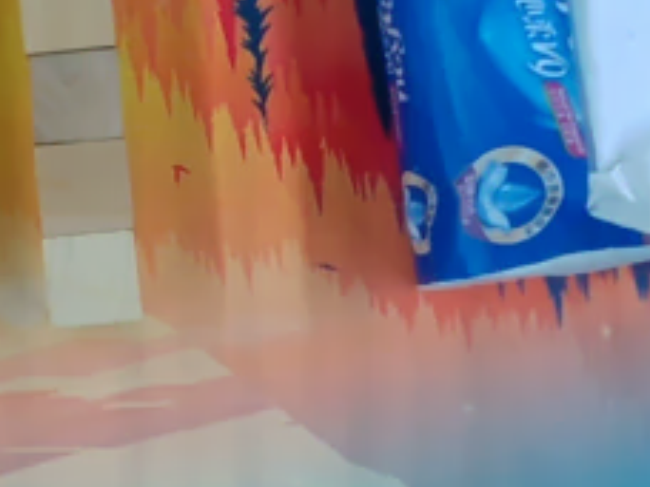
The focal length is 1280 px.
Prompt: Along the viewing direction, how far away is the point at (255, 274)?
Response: 17.4 inches.

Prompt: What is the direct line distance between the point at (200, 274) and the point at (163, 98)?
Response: 2.4 inches.

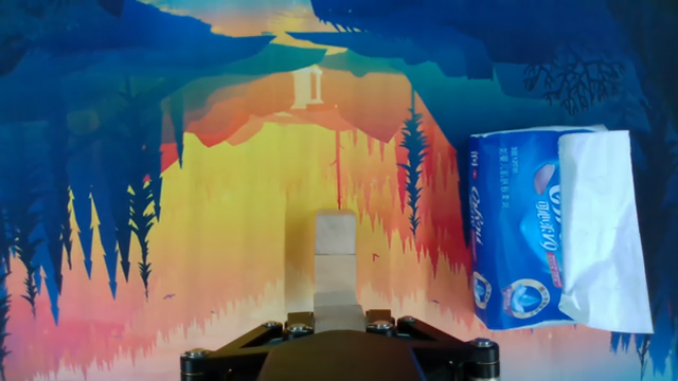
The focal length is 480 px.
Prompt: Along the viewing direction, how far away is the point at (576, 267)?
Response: 12.8 inches.

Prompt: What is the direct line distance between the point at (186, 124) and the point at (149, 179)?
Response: 1.9 inches.

